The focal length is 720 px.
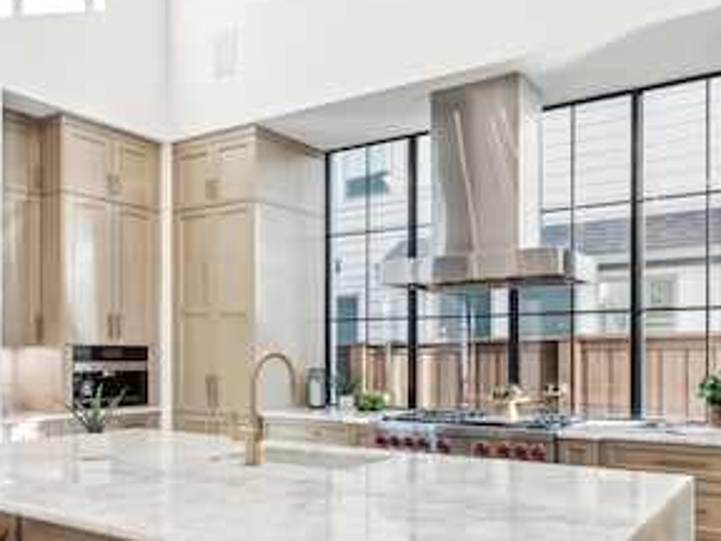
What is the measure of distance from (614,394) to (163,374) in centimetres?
318

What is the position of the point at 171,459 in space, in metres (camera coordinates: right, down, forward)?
(-0.65, 0.67, 2.53)

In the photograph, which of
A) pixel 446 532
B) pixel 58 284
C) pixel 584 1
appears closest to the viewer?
pixel 446 532

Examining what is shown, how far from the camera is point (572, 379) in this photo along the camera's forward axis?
4272 mm

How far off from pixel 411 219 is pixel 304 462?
2.86 metres

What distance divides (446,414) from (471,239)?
105cm

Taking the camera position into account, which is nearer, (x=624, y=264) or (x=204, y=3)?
(x=624, y=264)

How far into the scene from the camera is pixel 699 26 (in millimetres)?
3475

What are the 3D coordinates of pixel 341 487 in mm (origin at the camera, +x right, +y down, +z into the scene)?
(-48, 611, 1970)

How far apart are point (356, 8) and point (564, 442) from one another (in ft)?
9.48

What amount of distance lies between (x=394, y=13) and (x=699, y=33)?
175 centimetres

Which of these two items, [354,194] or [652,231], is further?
[354,194]

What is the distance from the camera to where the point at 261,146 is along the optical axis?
5.15 m

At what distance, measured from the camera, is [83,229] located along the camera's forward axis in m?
4.97

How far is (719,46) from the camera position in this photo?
12.0 feet

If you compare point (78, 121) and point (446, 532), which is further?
point (78, 121)

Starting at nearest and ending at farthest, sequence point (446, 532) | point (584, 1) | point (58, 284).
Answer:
point (446, 532), point (584, 1), point (58, 284)

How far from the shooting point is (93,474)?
7.40 feet

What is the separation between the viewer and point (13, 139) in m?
4.96

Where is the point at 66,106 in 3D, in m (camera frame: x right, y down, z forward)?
(-1.84, -1.01, 4.96)

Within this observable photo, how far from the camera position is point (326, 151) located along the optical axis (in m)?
5.75

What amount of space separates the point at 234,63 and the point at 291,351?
2.02m

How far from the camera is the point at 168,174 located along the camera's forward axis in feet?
18.2
